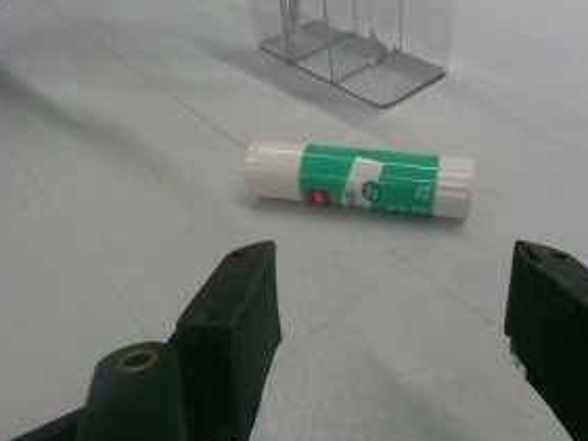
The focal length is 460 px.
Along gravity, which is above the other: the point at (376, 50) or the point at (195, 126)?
the point at (376, 50)

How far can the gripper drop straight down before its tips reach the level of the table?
approx. 5.2 cm

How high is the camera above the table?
approx. 14.3 cm

